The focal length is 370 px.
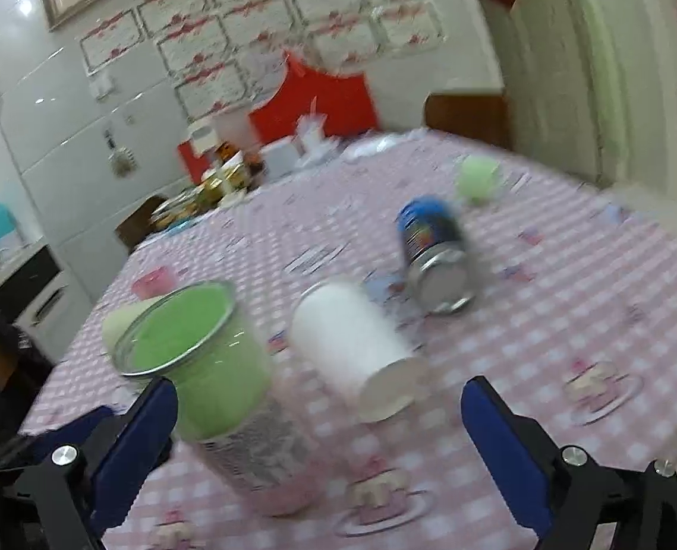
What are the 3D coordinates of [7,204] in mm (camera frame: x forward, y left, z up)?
(1133, 1492, 333)

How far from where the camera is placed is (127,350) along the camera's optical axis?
152 mm

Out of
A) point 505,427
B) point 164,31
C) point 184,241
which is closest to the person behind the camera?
point 505,427

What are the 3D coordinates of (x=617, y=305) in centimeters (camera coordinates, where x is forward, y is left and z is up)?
(23.1, -22.4, -2.3)

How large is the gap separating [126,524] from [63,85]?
1.595 metres

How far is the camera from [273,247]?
55.2cm

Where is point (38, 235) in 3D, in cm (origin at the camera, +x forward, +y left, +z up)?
(124.0, 134.0, 18.5)

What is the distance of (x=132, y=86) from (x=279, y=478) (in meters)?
1.475

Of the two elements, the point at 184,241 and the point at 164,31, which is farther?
the point at 164,31

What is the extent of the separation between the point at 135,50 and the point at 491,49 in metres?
1.475

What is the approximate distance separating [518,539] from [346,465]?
0.381 feet

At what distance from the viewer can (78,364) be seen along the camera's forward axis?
0.434 metres

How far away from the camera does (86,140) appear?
116.0 cm

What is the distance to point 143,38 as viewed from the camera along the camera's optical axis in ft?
3.413

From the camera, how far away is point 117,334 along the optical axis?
0.319 meters

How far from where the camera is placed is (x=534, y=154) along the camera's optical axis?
2184mm

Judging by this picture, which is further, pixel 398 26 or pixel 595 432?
pixel 398 26

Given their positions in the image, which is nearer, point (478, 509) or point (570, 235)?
point (478, 509)

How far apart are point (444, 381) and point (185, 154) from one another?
1195mm

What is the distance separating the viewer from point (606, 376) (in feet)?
0.617

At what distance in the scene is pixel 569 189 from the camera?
0.407 metres

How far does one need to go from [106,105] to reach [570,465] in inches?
62.87

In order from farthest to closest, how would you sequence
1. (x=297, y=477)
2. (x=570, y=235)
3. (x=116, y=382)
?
1. (x=116, y=382)
2. (x=570, y=235)
3. (x=297, y=477)
